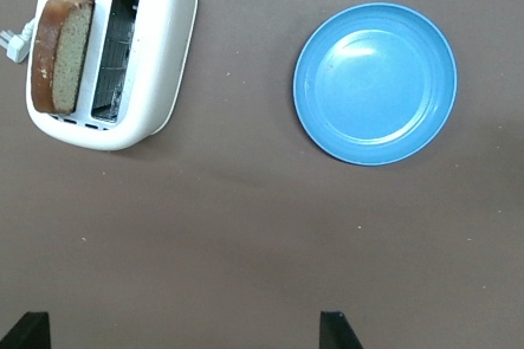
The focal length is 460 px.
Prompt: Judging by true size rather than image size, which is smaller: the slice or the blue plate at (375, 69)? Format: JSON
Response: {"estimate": "slice"}

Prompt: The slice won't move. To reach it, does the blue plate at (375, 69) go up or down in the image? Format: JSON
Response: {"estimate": "up"}

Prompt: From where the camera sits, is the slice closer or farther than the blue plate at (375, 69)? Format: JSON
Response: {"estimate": "closer"}

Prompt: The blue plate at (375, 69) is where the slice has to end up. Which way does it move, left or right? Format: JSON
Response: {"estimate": "right"}

